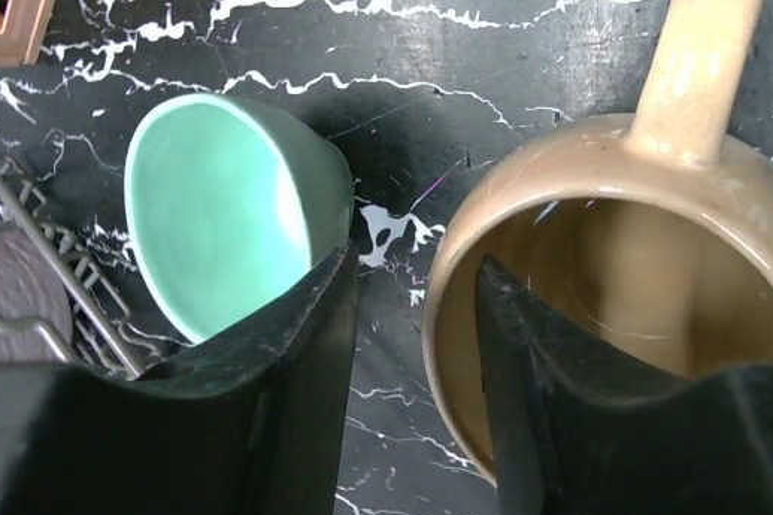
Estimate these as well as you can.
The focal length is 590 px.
Is the straight-line separation between the handle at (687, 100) and the gripper's fingertips more than 0.03 m?
Yes

gripper left or right of the cream ceramic mug?
Left

To be placed on the handle, does the cream ceramic mug have to go down or up in the frame?
Up

With the camera as the reference point, is the cream ceramic mug closer or farther than the handle?
Farther

